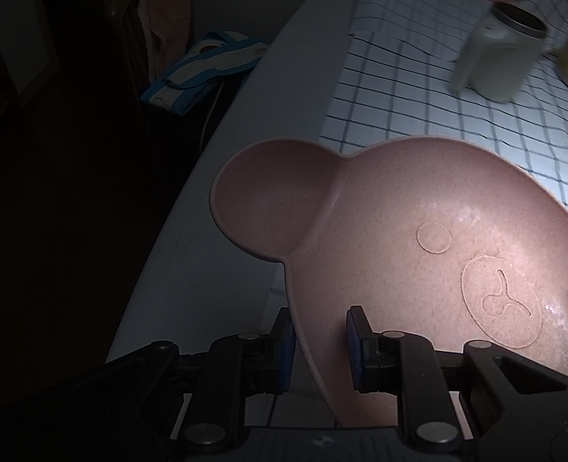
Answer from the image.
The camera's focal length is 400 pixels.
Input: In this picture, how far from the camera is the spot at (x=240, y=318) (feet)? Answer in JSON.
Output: {"result_ft": 1.0}
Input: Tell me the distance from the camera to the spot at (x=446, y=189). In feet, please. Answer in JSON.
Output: {"result_ft": 0.6}
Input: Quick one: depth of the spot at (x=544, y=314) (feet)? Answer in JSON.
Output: {"result_ft": 0.5}
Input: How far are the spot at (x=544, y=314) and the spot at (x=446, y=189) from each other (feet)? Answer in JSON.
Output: {"result_ft": 0.3}
